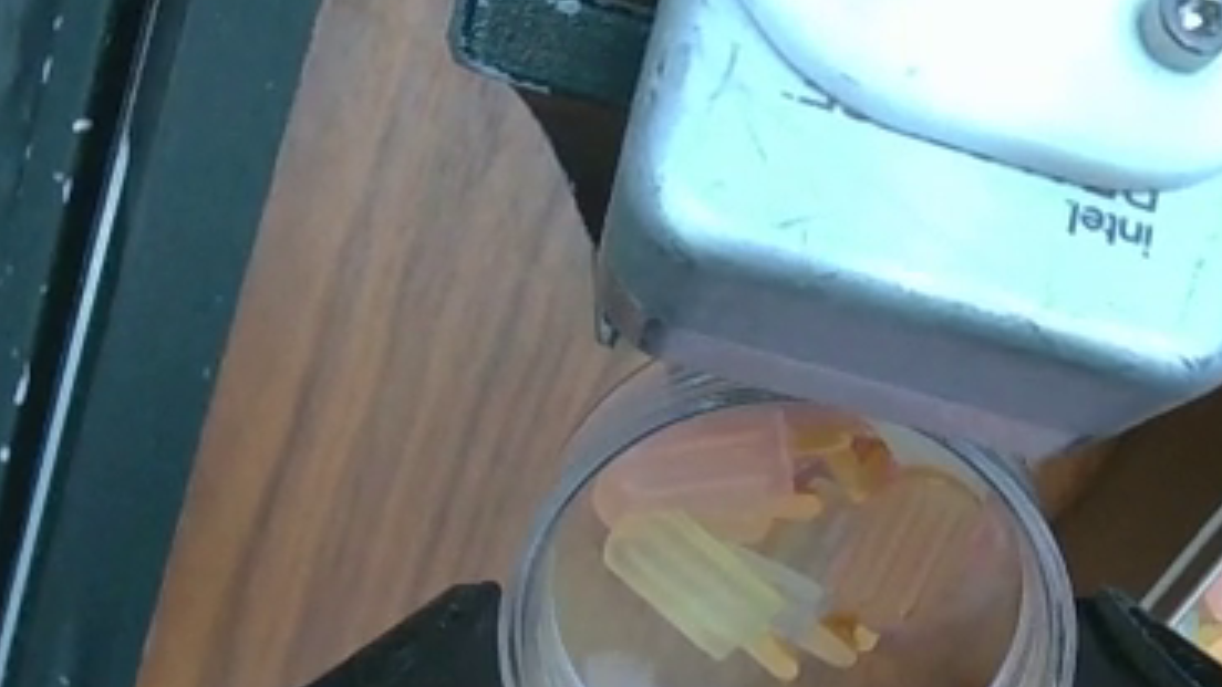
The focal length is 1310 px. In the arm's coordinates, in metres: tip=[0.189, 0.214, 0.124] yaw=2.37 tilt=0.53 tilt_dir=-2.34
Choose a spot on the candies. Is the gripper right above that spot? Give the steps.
Candies: at (725, 545)
Where the gripper would land: (789, 529)
Offset right in the picture: about -0.009 m
Offset up in the picture: about -0.003 m
Picture right, in the arm's axes = (cos(yaw), sin(yaw)) = (cos(2.37), sin(2.37)) = (-0.717, 0.697)
Picture up, in the arm's axes = (-sin(yaw), cos(yaw)) = (-0.697, -0.717)
Move = offset right * picture right + offset up * picture up = -0.009 * (-0.717, 0.697) + (-0.003) * (-0.697, -0.717) = (0.009, -0.004) m
Target = tip + move = (0.189, 0.214) + (0.009, -0.004) = (0.198, 0.210) m
Distance to move = sqrt(0.009^2 + (-0.004)^2) = 0.010 m
Lined up (within 0.02 m)? 0.010 < 0.02, so yes
